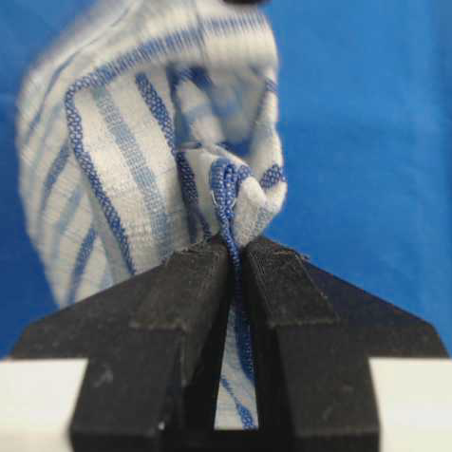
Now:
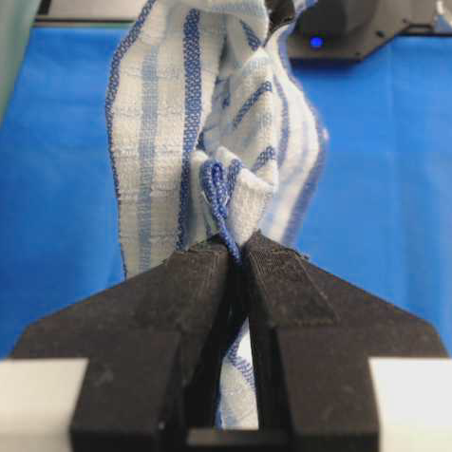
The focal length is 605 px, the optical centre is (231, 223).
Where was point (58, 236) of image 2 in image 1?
out of view
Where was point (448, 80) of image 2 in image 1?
out of view
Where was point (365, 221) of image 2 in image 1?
out of view
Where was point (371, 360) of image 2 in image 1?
on the gripper
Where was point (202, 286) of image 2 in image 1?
on the gripper
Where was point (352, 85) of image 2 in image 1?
out of view
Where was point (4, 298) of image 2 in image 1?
out of view
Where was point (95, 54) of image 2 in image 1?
out of view
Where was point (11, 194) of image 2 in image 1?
out of view
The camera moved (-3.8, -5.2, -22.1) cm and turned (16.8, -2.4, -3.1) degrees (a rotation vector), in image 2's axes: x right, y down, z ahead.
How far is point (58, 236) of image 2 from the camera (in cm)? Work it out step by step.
In image 1: out of view, so can't triangulate
Estimated depth: about 59.5 cm
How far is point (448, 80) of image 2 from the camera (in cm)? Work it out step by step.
In image 1: out of view, so can't triangulate
Estimated depth: about 65.8 cm
